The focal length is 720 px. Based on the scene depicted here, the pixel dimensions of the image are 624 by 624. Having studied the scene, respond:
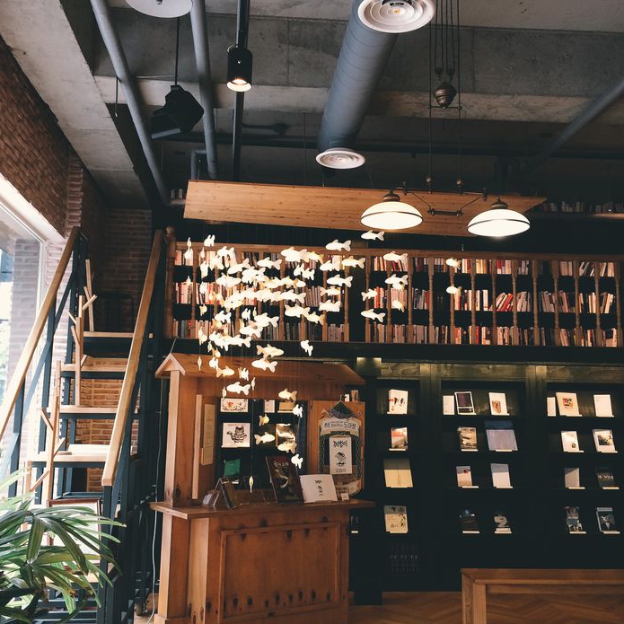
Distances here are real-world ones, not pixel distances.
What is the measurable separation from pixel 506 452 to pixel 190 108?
5069mm

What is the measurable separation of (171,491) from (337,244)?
9.54ft

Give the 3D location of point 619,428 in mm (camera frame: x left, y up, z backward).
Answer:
(-3536, -1344, -8234)

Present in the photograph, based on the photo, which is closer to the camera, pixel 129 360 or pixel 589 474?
pixel 129 360

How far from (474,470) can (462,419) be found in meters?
0.59

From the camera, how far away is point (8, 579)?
3299mm

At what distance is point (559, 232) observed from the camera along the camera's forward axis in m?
9.51

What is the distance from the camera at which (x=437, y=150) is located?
7.30 meters

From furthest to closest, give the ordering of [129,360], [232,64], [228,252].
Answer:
[228,252], [129,360], [232,64]

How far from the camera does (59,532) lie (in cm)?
337

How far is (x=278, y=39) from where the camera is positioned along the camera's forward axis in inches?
221

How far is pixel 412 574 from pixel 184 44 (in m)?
5.50

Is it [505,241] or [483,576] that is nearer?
[483,576]

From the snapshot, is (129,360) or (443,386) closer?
(129,360)

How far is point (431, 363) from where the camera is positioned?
7.73 meters

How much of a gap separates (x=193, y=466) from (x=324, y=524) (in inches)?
45.2

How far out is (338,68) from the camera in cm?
498

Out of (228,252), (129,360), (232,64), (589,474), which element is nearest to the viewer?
(232,64)

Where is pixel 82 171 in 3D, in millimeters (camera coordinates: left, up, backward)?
(2352, 1433, -7347)

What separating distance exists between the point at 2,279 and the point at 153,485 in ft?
7.44

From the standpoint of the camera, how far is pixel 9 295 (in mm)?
6287

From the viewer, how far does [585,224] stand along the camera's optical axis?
9.49 m

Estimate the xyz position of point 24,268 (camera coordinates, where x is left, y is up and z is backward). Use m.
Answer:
(2.66, 0.41, -6.65)
